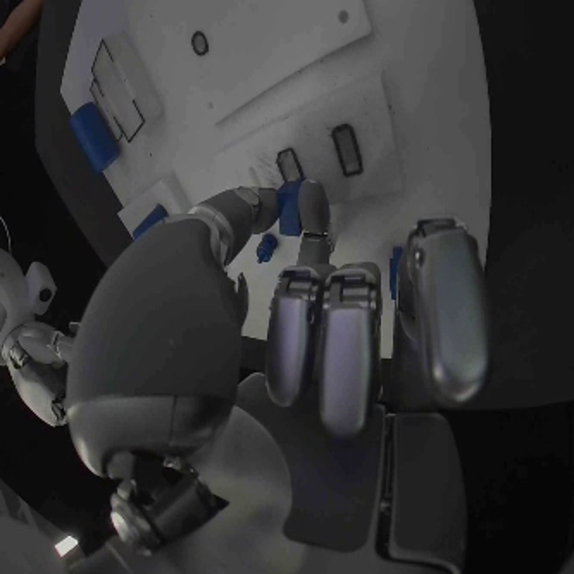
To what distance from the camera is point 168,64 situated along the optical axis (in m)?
0.118

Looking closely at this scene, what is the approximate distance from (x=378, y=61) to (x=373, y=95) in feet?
0.050

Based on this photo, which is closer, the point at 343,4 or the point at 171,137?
the point at 343,4

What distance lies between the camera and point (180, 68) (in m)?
0.119

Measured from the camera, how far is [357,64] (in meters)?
0.090

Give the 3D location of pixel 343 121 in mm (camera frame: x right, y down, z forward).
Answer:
(31, -66, 104)

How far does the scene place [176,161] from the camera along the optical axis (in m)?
0.175

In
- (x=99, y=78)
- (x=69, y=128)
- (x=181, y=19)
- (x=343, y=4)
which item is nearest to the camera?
(x=343, y=4)

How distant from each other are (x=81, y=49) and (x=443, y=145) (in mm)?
317

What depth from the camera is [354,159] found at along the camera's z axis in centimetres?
11.6

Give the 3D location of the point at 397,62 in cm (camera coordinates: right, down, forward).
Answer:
(5.6, -8.2, 8.3)

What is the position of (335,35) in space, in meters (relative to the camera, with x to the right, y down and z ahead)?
(0.025, -0.089, 0.079)

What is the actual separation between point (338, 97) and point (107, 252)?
560 millimetres

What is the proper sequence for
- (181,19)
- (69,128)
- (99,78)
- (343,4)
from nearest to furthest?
(343,4) → (181,19) → (99,78) → (69,128)

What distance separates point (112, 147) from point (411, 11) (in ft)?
0.880

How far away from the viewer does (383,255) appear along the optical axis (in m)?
0.160

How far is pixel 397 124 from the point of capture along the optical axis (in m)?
0.102

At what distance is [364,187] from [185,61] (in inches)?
5.01

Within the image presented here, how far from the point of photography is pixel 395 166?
0.358ft

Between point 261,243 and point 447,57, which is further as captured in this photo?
point 261,243

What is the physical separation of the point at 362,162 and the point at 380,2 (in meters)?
0.066

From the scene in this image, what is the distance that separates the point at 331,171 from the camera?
0.126 metres
